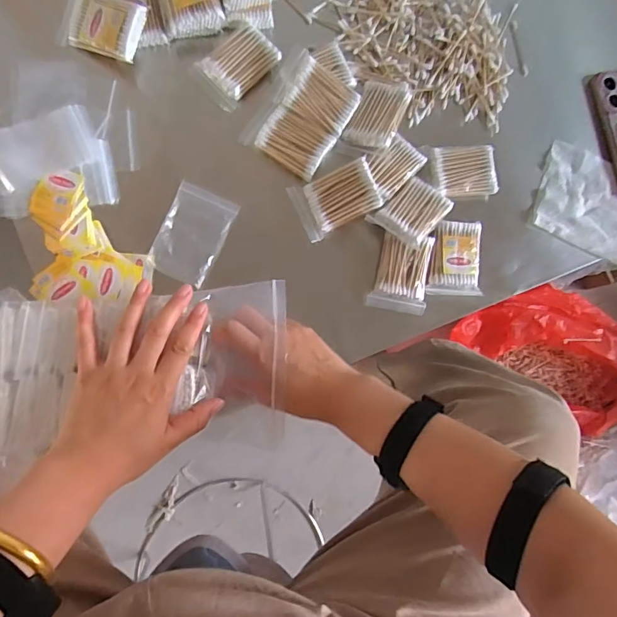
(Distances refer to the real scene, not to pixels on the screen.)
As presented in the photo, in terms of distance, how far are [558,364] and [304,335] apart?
2.462ft

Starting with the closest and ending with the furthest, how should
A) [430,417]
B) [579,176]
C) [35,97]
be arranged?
[430,417], [35,97], [579,176]

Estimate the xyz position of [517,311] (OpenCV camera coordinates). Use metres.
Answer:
(0.409, 0.007, 0.930)

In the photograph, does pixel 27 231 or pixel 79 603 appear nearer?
pixel 79 603

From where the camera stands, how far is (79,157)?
488 millimetres

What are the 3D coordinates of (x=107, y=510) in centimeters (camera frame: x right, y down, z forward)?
(-36.0, 36.1, 84.8)

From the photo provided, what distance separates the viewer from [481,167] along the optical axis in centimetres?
54.2

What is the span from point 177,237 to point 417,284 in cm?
26.3

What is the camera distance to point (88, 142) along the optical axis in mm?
489

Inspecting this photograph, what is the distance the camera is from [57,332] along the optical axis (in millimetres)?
413

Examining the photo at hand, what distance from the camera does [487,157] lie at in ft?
1.787

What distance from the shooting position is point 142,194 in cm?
50.1

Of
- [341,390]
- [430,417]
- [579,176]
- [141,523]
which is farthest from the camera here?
[141,523]

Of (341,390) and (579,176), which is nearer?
(341,390)

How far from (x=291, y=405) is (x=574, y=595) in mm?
244

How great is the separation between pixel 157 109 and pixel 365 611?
1.735 ft

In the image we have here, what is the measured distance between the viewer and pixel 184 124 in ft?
1.656

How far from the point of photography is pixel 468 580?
0.410 metres

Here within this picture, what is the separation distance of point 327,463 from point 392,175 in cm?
62.9

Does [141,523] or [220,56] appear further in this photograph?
[141,523]

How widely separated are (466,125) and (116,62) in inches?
16.00

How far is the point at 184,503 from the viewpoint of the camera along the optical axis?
901 mm

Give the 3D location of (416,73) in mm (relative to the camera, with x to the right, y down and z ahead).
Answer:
(125, -272, 550)
